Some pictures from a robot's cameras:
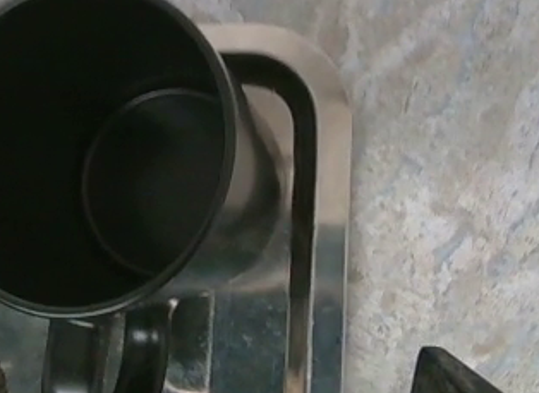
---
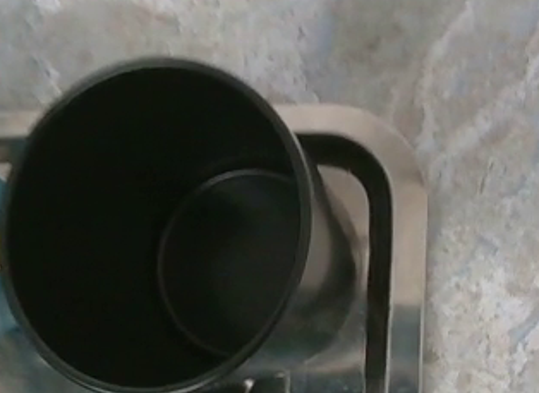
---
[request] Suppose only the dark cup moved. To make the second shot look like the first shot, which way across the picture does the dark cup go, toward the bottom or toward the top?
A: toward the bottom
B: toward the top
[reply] B
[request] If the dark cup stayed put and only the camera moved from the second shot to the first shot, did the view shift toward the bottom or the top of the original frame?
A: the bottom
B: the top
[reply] A
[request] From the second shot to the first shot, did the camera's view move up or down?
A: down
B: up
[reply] A
